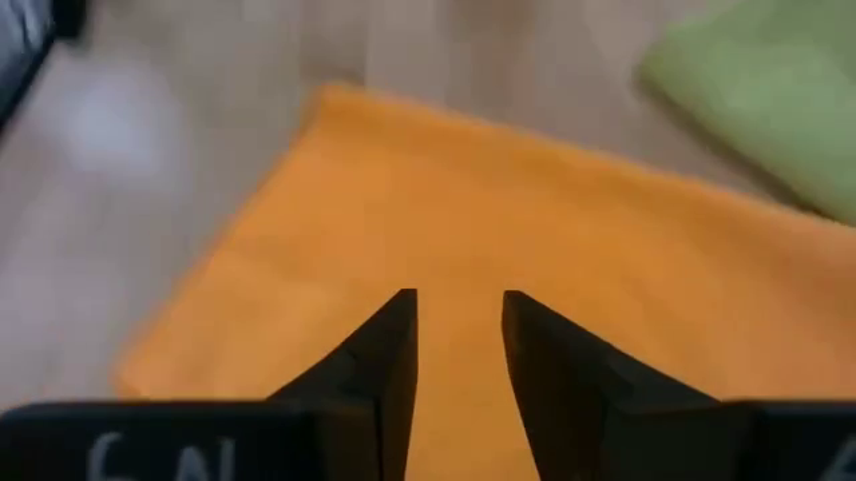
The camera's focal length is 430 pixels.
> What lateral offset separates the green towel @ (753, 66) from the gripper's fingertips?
Right: 0.147 metres.
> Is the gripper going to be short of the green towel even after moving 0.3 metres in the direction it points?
No.
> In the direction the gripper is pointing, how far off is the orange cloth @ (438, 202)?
~0.108 metres.
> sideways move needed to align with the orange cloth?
Left: 0.006 metres.
